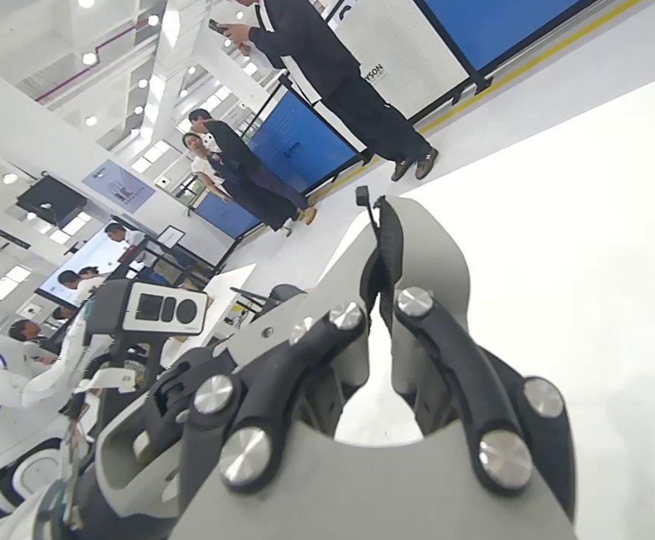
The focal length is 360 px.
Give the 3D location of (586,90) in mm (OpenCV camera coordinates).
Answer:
(1163, -799, 1242)

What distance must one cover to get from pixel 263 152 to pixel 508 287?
3.948 meters

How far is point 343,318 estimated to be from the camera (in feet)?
0.283

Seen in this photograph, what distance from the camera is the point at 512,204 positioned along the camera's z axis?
14.09 inches

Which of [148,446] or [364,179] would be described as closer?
[148,446]

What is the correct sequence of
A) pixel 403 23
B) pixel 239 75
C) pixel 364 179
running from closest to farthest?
pixel 403 23, pixel 364 179, pixel 239 75

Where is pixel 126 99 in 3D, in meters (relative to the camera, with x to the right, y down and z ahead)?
(-2.899, -2.552, 5.288)

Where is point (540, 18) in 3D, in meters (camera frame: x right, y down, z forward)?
(1.251, -1.480, 1.626)

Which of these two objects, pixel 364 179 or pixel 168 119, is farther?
pixel 168 119

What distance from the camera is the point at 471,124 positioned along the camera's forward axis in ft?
6.327

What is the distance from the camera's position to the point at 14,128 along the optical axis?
14.204 ft

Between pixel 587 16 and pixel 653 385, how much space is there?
7.748 ft

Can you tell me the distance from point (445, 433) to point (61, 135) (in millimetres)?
5699

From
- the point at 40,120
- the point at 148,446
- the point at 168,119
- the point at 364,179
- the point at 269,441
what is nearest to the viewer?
the point at 269,441

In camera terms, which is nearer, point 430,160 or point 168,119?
point 430,160

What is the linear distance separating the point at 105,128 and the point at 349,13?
4823 millimetres

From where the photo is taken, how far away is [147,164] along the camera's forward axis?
18.576ft

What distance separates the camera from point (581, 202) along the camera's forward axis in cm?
27.9

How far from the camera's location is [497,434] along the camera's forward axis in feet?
0.197

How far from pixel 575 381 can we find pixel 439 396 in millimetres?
204

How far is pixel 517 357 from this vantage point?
258 mm

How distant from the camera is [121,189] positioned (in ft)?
15.252

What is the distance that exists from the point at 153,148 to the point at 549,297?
643.1cm
